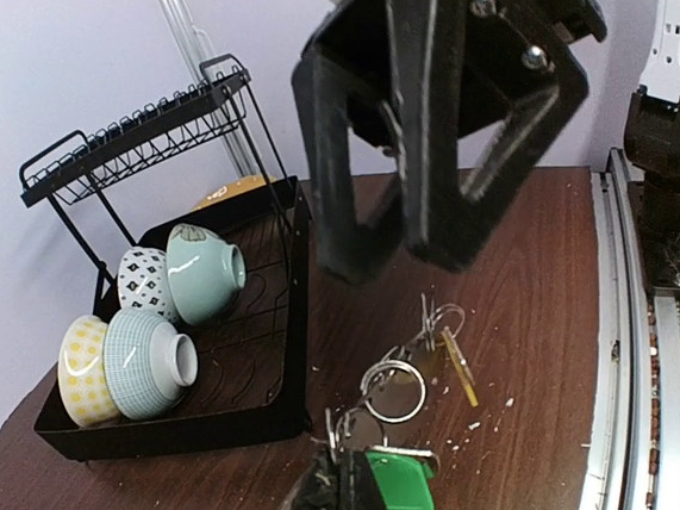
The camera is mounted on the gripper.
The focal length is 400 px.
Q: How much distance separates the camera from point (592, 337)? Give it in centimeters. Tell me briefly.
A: 28.6 cm from the camera.
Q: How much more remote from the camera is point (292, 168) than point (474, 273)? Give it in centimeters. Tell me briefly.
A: 43.1 cm.
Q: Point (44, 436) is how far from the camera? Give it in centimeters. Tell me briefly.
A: Roughly 29.4 cm from the viewpoint.
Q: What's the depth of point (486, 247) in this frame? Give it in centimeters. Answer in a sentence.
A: Its depth is about 42.5 cm.
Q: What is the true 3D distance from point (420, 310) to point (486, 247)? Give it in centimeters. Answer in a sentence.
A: They're about 11.2 cm apart.
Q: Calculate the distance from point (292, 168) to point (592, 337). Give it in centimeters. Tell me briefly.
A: Approximately 67.5 cm.
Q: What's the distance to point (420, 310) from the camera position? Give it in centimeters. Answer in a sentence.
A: The camera is 38.5 cm from point (420, 310).
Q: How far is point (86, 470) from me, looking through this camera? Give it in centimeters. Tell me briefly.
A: Depth: 33.1 cm.
